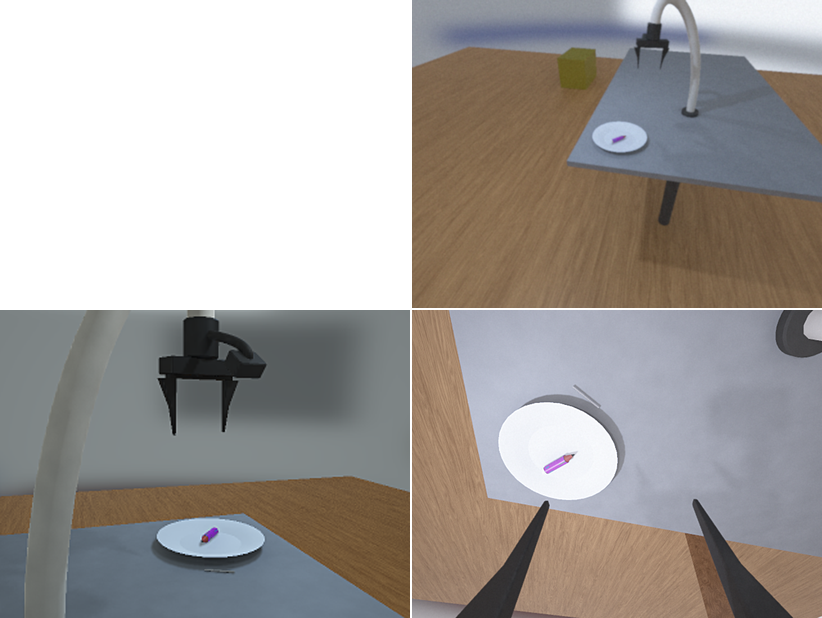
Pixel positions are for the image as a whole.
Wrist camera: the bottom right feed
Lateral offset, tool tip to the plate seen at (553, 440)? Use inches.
5.3 in left

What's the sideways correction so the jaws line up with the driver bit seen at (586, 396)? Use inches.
2.3 in left

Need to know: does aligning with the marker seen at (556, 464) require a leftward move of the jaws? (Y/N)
Y

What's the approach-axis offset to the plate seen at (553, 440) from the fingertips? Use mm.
Around 267 mm

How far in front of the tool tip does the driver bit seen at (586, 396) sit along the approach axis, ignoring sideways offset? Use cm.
Around 26.3 cm

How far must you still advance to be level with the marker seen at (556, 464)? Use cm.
Around 25.0 cm

